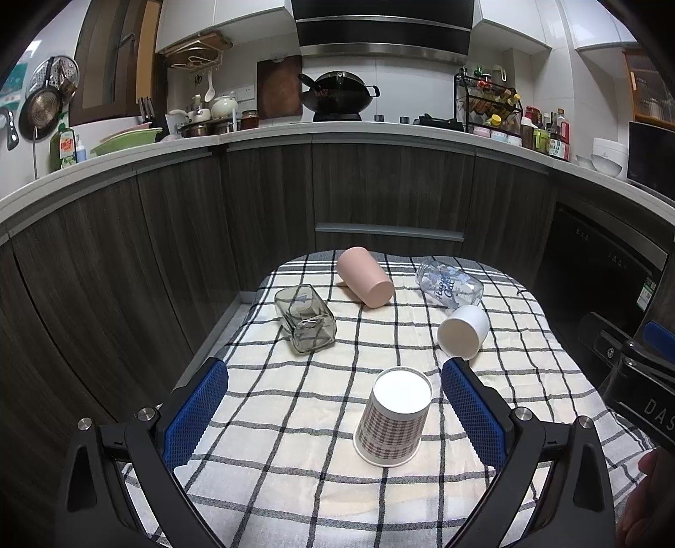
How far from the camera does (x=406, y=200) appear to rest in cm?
89.5

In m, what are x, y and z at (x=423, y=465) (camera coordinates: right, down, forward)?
(0.092, 0.186, 0.210)

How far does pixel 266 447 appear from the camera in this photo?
0.230m

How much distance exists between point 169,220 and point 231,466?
2.400 ft

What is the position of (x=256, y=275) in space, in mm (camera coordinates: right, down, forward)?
(-361, -52, 1157)

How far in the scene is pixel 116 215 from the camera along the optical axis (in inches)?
17.75

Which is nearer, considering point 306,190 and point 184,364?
point 184,364

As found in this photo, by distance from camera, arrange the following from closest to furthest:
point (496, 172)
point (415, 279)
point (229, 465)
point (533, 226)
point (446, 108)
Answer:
point (229, 465) → point (415, 279) → point (496, 172) → point (533, 226) → point (446, 108)

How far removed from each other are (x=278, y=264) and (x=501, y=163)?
1.017 meters

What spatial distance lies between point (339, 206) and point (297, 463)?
2.866 ft

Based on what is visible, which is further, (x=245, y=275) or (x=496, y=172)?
(x=245, y=275)

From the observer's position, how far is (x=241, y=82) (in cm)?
111.3

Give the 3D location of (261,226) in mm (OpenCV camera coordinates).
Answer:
(-302, -249, 1023)

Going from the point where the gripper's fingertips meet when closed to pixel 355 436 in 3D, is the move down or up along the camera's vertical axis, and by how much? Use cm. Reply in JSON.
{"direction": "down", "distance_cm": 12.7}

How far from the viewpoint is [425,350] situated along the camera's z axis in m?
0.361

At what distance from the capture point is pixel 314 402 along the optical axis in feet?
0.941

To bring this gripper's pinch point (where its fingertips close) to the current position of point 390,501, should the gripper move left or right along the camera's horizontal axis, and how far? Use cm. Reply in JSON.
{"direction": "right", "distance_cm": 5.3}

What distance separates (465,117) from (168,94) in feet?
5.670

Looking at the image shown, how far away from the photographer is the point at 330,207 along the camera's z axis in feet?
3.109

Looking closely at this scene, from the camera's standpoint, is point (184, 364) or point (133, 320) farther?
point (184, 364)

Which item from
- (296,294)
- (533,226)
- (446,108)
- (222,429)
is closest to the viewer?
(222,429)

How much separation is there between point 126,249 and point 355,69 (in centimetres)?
140.4

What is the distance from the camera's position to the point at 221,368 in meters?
0.098

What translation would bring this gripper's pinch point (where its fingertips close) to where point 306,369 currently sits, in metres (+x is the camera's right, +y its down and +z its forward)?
(-0.038, 0.076, 0.202)

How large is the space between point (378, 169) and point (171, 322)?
0.878 m

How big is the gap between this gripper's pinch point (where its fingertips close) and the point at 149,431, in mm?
95

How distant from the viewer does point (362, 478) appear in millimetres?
203
